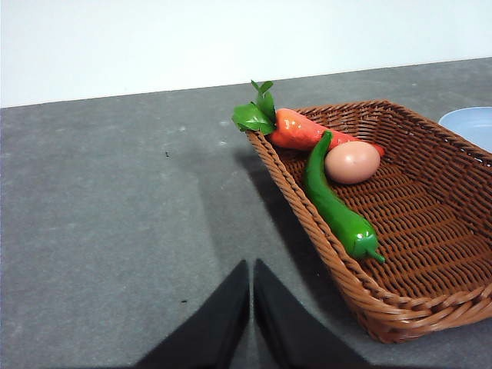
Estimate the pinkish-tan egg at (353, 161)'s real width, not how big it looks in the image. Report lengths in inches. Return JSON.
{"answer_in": 2.2}
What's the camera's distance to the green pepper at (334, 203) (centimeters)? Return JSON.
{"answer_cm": 29.3}
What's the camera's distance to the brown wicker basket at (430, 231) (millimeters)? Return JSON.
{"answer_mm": 311}
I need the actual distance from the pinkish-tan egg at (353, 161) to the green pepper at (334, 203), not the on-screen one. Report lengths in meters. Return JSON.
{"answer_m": 0.078}
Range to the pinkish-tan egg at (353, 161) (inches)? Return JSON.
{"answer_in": 13.9}
